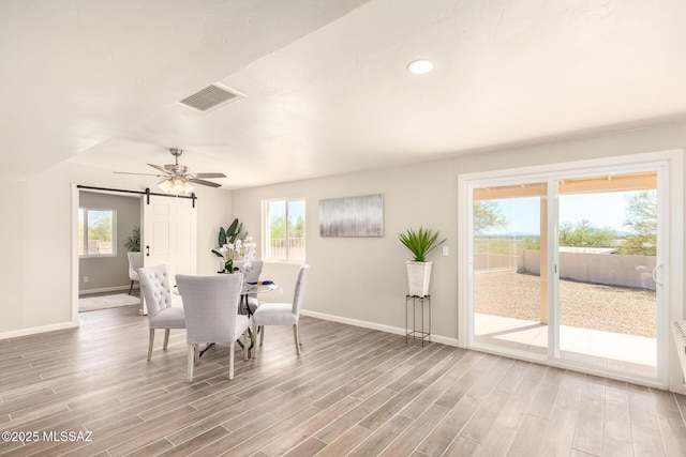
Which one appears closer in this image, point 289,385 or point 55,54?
point 55,54

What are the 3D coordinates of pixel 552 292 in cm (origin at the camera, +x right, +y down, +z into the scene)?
(228, 70, 358)

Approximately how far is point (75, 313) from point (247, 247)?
3098mm

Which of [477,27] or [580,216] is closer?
[477,27]

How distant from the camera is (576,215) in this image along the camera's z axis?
349cm

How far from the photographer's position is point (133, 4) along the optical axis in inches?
44.5

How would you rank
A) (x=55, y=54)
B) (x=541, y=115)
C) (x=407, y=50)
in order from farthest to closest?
(x=541, y=115)
(x=407, y=50)
(x=55, y=54)

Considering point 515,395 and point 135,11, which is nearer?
point 135,11

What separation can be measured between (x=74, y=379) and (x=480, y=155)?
4877 mm

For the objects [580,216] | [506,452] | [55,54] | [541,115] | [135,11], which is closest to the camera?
[135,11]

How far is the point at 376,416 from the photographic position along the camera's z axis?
248 cm

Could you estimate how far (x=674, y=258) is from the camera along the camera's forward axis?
2920 mm

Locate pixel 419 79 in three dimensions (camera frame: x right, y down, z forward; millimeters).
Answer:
(490, -953, 2102)

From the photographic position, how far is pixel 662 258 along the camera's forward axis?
3.00 m

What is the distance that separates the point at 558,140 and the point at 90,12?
3.88 metres

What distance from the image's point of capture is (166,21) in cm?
122

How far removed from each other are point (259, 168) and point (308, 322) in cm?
252

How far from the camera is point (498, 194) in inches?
158

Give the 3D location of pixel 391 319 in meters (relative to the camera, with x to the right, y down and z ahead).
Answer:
(0.70, 1.31, 4.73)

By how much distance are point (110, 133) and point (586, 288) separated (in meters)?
4.68

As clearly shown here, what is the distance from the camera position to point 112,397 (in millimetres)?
2740

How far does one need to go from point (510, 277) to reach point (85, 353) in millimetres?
5040

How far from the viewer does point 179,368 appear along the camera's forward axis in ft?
11.0
